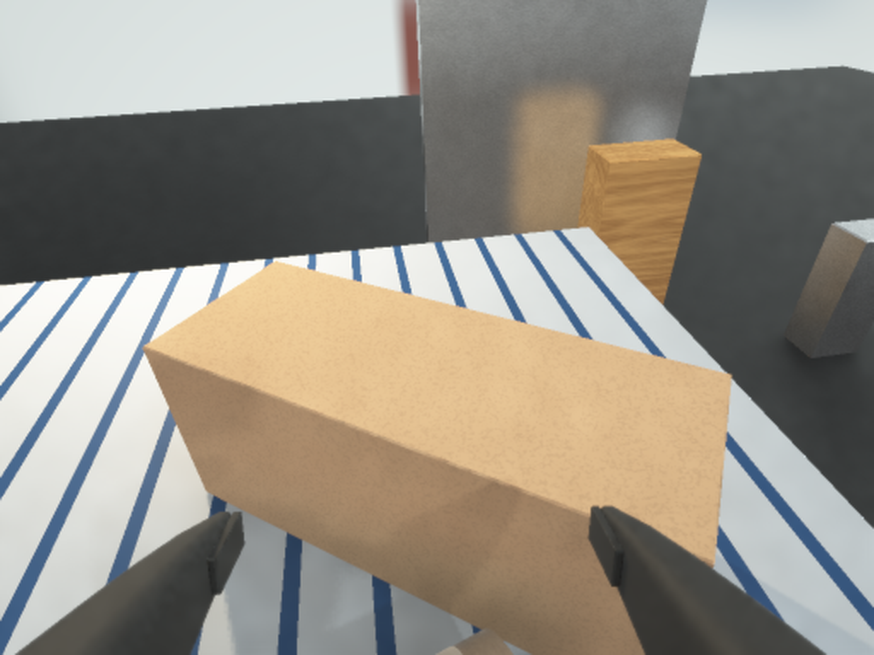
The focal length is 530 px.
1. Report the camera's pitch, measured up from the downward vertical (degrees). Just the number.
55
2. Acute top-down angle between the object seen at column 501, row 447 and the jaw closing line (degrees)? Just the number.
29
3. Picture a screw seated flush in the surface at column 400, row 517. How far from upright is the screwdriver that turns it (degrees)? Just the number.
90
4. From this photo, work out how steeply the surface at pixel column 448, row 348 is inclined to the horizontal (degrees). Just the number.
0
